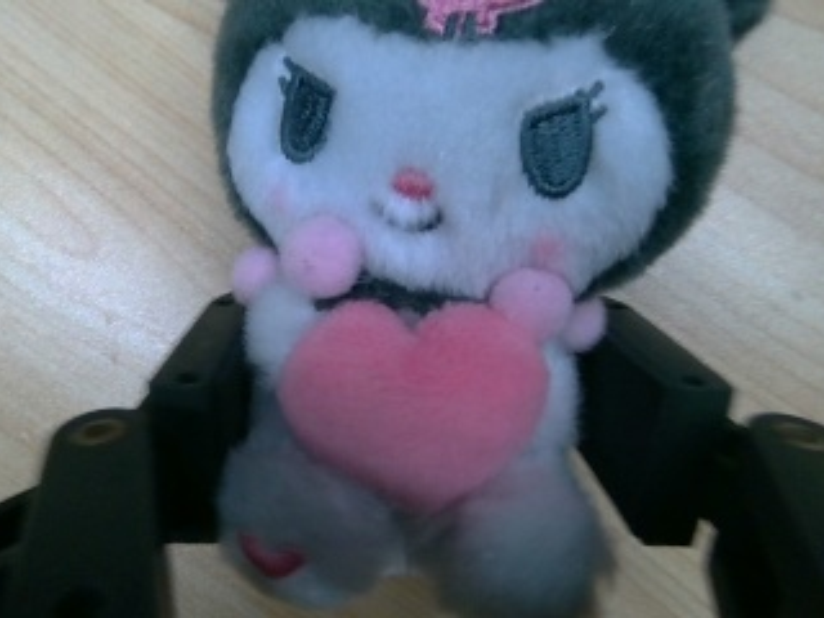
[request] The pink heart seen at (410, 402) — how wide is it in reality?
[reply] 2.4 cm
